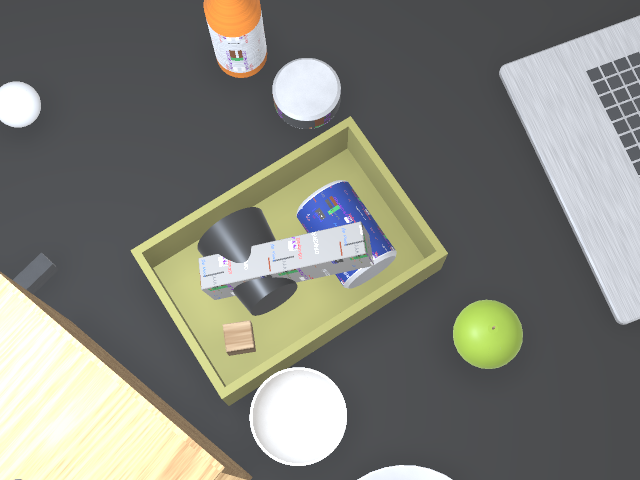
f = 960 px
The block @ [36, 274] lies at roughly 113 cm from the camera.
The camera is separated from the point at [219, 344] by 113 cm.
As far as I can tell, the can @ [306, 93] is 118 cm from the camera.
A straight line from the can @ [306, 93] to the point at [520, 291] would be 35 cm long.
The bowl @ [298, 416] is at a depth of 110 cm.
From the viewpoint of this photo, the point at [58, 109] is 121 cm away.
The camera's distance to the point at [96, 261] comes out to 116 cm.
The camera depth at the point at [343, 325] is 109 cm.
